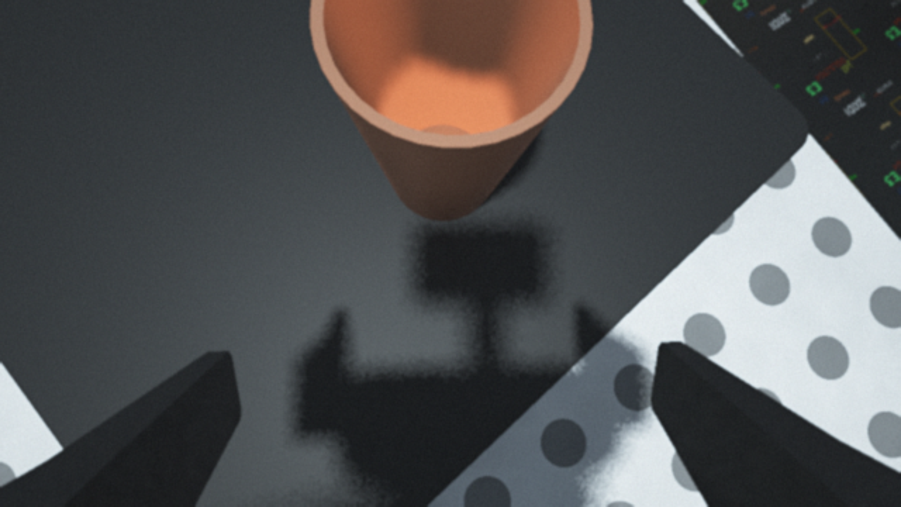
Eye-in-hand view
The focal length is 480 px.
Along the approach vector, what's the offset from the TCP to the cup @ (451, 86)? 0.112 m
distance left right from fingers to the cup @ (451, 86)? 0.003 m right
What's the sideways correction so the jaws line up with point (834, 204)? 0.183 m right
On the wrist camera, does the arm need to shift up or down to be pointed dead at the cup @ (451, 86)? Up
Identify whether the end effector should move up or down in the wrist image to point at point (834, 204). Up
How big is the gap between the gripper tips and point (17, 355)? 0.201 m
